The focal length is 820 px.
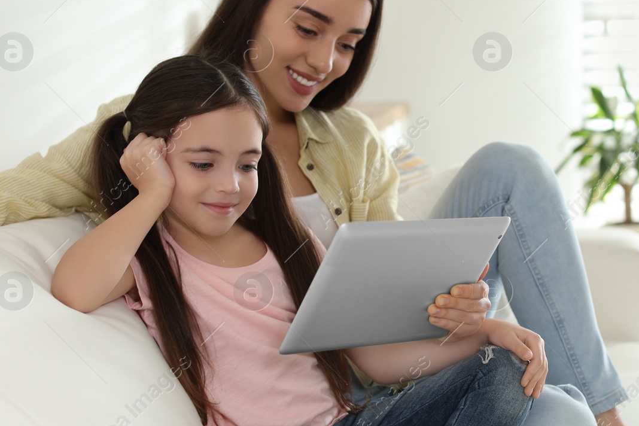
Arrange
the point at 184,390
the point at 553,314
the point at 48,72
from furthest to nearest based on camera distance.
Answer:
the point at 48,72 → the point at 553,314 → the point at 184,390

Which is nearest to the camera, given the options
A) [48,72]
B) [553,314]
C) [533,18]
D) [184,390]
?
[184,390]

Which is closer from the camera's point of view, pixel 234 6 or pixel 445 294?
pixel 445 294

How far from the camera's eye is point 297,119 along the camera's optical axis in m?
1.54

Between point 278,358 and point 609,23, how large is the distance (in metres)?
2.20

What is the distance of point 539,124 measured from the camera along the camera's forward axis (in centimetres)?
287

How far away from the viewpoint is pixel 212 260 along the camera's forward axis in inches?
44.6

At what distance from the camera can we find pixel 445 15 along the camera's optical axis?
9.29 ft

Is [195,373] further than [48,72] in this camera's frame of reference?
No

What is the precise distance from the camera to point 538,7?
9.11 feet

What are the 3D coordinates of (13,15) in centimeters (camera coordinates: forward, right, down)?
(140, -52, -33)

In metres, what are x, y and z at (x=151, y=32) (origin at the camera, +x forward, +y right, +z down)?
(2.04, -0.42, -0.45)

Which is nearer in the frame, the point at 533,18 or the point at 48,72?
the point at 48,72

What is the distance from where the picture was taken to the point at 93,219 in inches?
46.8

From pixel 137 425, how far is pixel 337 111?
88 cm

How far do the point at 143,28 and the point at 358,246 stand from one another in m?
1.28

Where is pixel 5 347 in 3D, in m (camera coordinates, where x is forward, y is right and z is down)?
(0.82, -0.30, 0.13)

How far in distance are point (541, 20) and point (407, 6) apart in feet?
1.55

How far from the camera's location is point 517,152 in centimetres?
134

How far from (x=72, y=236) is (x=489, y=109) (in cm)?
204

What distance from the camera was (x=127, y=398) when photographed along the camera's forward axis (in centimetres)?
88

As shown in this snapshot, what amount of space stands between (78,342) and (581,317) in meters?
0.78

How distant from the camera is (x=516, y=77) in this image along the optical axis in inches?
112
